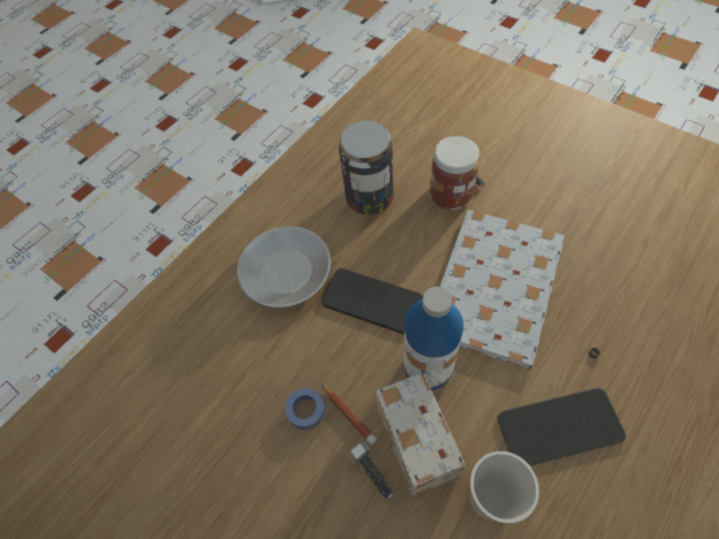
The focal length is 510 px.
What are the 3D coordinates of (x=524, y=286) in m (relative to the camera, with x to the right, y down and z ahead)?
(0.241, 0.024, 0.751)

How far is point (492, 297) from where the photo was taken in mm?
745

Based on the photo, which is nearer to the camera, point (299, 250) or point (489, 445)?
point (489, 445)

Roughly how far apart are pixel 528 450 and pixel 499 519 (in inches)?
5.56

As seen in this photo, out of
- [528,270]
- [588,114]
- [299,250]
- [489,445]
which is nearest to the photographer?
[489,445]

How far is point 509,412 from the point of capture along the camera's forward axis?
669mm

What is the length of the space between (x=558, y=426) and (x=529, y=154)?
0.471 metres

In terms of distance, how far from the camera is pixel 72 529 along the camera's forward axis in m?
0.641

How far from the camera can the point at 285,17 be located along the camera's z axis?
2.168 m

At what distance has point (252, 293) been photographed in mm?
774

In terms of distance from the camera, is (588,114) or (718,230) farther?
(588,114)

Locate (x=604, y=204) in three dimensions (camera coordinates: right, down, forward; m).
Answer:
(0.397, -0.106, 0.835)

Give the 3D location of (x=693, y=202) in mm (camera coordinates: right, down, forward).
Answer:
(536, -108, 825)

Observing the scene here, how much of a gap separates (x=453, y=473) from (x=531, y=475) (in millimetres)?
93

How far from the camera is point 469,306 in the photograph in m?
0.740

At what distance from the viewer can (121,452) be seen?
0.686 metres

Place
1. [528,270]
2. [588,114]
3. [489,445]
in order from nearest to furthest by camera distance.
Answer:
[489,445]
[528,270]
[588,114]

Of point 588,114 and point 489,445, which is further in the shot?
point 588,114

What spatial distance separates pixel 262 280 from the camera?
802 mm

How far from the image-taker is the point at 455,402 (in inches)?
27.10

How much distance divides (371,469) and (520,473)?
0.177 m

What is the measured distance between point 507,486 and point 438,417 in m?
0.125

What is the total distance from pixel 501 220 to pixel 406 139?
0.805 ft
